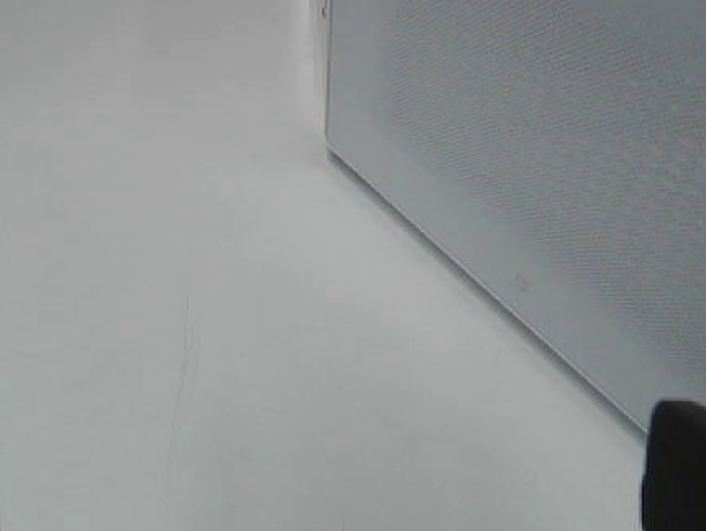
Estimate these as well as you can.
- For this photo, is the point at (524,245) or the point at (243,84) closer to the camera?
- The closer one is the point at (524,245).
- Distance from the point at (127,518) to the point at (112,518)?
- The distance is about 0.7 cm.
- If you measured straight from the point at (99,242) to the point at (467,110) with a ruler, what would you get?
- Roughly 23.7 cm in a straight line.
